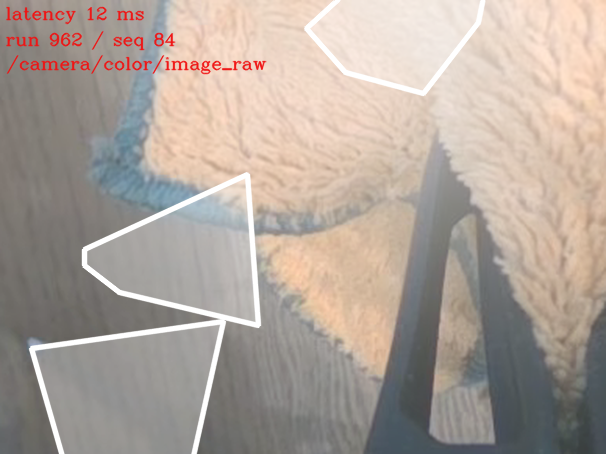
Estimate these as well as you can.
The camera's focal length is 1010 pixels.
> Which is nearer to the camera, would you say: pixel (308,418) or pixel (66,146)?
pixel (66,146)
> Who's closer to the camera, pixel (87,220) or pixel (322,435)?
pixel (87,220)
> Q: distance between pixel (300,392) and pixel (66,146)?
around 0.167 m
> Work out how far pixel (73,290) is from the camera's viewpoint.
around 0.447 m
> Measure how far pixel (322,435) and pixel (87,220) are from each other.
around 0.166 m
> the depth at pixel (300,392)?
around 0.486 m
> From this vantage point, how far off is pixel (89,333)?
around 0.464 m
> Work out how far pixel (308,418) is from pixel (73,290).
around 0.131 m
